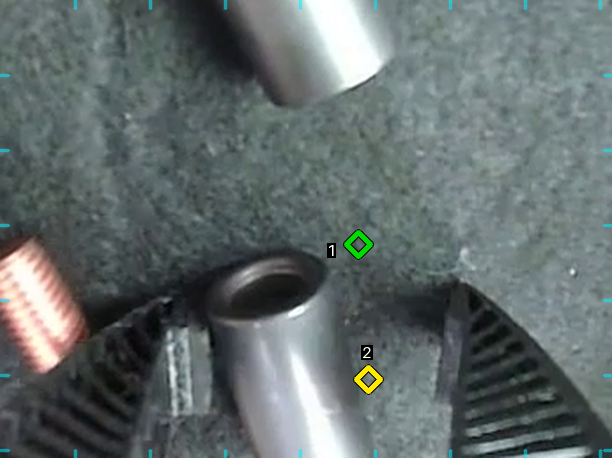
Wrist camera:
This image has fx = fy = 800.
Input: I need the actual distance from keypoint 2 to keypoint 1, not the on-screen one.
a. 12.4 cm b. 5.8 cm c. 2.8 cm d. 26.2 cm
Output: c
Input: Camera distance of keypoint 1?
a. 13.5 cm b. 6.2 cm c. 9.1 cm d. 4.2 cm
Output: a
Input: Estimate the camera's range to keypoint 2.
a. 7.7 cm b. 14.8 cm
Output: b
